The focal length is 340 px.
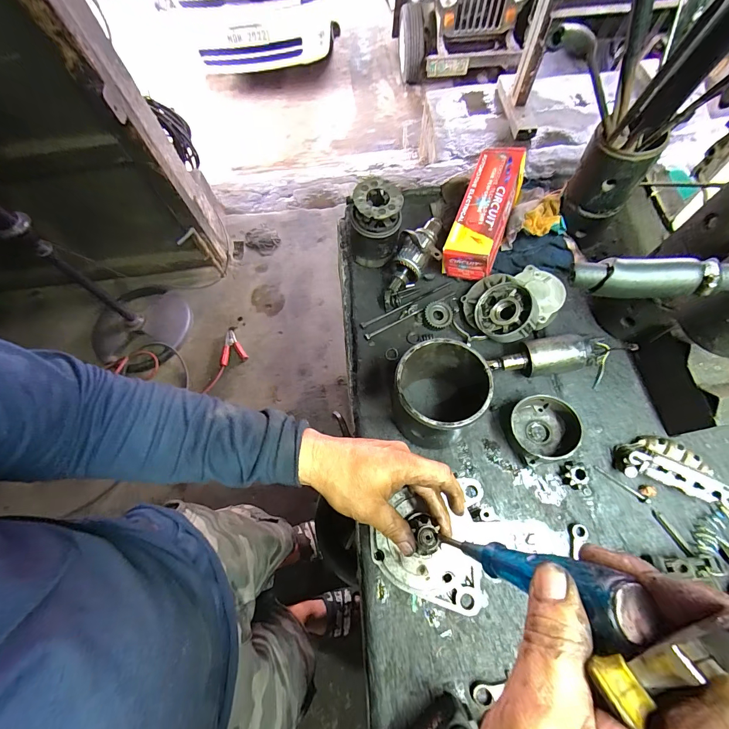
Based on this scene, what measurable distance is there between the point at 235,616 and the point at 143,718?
8.79 inches

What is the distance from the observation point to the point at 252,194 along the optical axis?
2110 millimetres

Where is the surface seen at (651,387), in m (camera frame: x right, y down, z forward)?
(0.431, 0.034, 0.513)

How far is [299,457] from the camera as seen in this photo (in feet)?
1.072

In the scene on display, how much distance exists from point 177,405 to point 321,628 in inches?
39.53

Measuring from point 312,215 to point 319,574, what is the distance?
155.5 centimetres

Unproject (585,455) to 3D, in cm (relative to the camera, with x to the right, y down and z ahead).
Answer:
(28.6, 11.8, 44.2)

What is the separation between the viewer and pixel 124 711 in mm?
206

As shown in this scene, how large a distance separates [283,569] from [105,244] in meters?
1.408

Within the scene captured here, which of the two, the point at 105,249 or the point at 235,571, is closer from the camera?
the point at 235,571

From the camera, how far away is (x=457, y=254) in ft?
1.652

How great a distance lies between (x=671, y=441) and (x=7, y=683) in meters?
0.624

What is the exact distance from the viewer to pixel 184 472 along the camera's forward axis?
324 millimetres

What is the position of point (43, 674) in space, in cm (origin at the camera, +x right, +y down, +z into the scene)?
(-17.3, 16.7, 18.4)

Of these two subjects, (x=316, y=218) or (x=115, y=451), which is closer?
(x=115, y=451)

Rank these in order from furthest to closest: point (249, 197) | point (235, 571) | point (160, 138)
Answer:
point (249, 197) → point (160, 138) → point (235, 571)

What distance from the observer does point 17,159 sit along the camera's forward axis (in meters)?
1.030

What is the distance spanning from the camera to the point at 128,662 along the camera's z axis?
22.0cm

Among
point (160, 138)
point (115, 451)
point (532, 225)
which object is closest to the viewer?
point (115, 451)

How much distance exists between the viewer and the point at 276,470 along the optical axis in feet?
1.064

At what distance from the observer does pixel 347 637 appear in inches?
41.05

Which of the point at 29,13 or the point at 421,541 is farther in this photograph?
the point at 29,13

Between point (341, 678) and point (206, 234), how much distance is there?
1.639 metres
